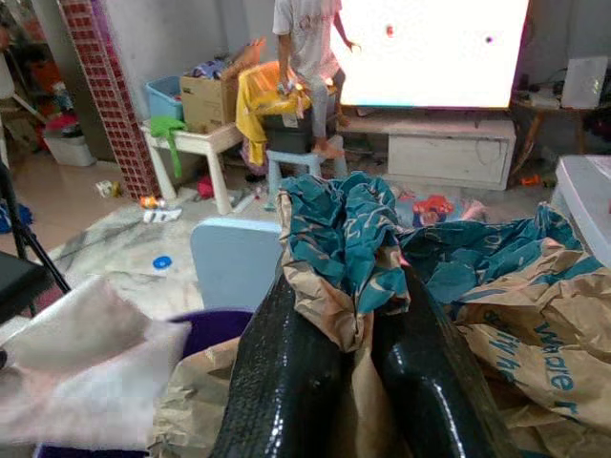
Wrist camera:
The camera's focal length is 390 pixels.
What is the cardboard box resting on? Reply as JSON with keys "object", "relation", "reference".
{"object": "cardboard box", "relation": "on", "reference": "white table"}
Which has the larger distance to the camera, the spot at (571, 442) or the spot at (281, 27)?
spot at (281, 27)
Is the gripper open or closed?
Closed on something
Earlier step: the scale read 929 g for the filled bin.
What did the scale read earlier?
929 g
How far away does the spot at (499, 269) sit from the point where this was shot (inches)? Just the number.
4.0
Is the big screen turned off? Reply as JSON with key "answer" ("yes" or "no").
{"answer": "no"}
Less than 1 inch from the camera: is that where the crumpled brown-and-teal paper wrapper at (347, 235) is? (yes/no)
no
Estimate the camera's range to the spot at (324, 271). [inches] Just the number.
2.7
